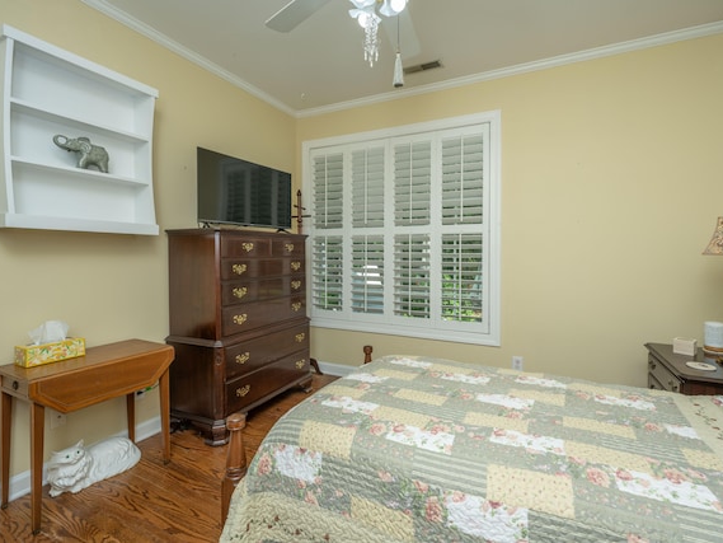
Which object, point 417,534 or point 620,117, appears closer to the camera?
point 417,534

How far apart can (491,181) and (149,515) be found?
10.1ft

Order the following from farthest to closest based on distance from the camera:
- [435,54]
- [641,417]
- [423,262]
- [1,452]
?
1. [423,262]
2. [435,54]
3. [1,452]
4. [641,417]

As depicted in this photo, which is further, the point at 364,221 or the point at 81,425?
the point at 364,221

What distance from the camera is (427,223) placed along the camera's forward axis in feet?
10.9

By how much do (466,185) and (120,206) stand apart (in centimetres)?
255

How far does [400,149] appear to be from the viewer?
343 centimetres

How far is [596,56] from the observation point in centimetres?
270

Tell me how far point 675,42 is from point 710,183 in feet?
3.25

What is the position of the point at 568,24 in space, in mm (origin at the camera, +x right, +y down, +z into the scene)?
(1354, -1610, 2408)

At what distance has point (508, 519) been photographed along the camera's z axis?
0.95 metres

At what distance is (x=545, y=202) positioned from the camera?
2896 millimetres

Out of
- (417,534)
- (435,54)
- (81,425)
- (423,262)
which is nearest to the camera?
(417,534)

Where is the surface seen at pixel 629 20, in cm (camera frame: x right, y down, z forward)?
(172, -160, 235)

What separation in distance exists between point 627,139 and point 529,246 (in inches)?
38.9

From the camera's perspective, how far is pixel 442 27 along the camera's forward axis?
2444 mm

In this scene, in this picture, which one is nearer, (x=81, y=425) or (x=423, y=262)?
(x=81, y=425)

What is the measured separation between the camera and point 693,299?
248 cm

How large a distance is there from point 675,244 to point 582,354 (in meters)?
0.98

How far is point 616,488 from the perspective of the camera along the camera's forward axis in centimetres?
95

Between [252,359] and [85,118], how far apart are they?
1.76m

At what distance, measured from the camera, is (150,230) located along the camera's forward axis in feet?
7.80

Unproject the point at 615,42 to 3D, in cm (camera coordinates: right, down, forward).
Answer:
(180, -161, 259)
